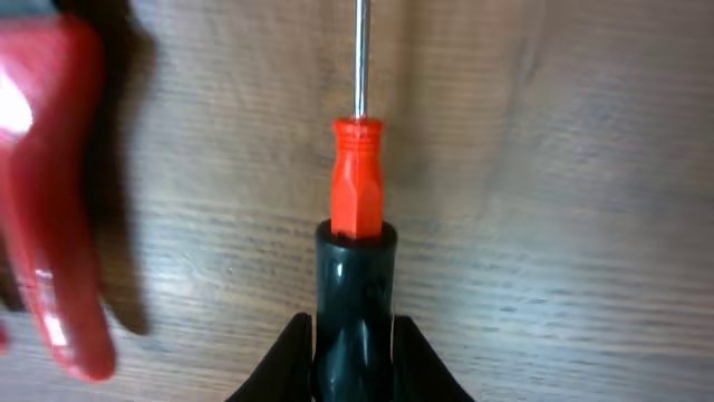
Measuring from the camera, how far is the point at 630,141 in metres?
0.08

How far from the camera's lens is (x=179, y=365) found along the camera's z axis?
0.12 meters

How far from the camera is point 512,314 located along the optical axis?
0.10 metres

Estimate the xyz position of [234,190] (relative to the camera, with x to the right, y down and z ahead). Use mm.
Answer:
(-31, -2, 94)

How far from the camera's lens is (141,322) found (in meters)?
0.11

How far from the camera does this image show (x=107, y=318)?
11.1 cm

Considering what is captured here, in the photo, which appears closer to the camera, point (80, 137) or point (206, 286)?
point (80, 137)

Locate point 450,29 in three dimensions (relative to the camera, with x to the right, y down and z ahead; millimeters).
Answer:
(21, -37, 78)

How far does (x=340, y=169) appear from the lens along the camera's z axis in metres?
0.07

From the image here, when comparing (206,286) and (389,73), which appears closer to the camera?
(389,73)

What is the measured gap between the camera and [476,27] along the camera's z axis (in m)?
0.08

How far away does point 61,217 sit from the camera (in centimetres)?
8.6

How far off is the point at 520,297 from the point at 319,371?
0.192ft

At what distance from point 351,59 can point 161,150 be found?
5.3 centimetres

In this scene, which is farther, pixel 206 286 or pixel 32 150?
pixel 206 286

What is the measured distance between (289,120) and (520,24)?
55 millimetres

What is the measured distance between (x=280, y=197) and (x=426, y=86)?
45 millimetres

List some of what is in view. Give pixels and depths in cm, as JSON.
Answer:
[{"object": "red pruner handle", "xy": [50, 191], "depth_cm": 8.2}, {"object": "black-and-orange screwdriver", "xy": [357, 223], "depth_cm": 7.4}]
